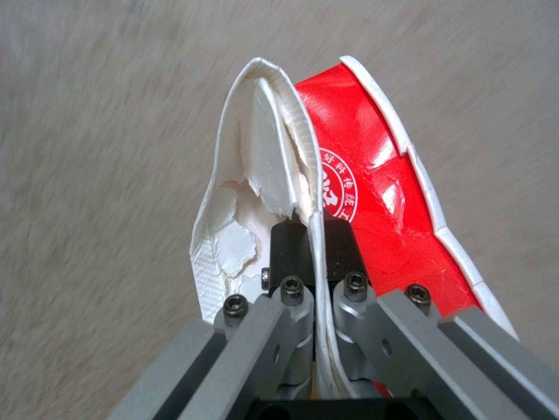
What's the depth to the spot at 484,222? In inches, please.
9.4
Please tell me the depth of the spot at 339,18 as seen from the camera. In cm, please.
30.0
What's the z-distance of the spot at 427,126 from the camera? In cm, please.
26.7
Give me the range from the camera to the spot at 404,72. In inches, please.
11.3
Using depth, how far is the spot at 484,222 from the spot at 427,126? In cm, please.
8.0
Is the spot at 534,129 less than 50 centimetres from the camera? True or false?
true
